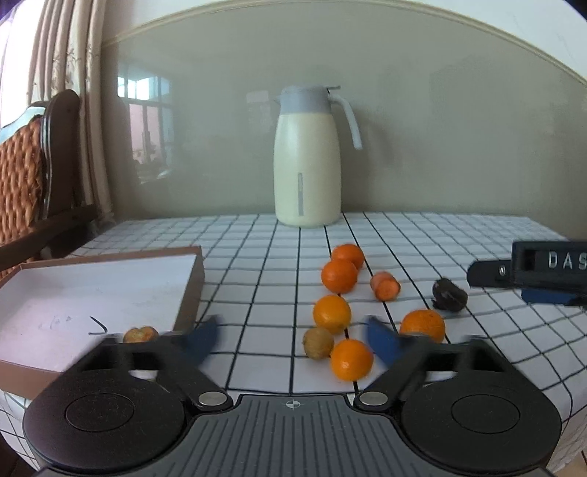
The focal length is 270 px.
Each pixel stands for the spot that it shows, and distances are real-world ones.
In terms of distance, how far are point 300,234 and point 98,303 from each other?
1.150ft

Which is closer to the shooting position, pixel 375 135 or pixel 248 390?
pixel 248 390

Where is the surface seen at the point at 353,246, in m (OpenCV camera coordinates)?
(0.075, -0.009, 0.343)

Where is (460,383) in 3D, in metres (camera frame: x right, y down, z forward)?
(0.046, 0.036, 0.059)

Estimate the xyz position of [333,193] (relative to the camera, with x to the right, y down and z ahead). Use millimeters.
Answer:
(76, -115, 517)

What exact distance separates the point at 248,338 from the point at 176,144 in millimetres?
562

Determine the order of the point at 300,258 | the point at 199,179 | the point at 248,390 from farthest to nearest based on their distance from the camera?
the point at 199,179
the point at 300,258
the point at 248,390

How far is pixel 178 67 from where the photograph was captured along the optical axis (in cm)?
52.7

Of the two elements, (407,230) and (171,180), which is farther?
(171,180)

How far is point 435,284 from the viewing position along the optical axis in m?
0.26

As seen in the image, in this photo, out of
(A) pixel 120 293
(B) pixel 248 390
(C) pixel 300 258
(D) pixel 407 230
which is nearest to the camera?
(B) pixel 248 390

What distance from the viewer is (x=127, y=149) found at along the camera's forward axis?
1.988ft

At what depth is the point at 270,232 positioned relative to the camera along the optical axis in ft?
1.66

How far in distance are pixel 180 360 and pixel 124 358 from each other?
0.79 inches

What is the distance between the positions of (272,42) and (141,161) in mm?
448

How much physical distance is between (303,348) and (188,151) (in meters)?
0.57

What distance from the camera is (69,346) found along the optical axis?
0.656ft

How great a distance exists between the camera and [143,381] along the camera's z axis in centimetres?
6.1

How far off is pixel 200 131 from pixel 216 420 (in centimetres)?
66.4

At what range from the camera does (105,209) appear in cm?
63.3

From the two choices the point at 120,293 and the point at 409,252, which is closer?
the point at 120,293

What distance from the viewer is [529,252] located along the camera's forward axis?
9.3 centimetres

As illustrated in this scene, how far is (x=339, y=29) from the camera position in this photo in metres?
0.48
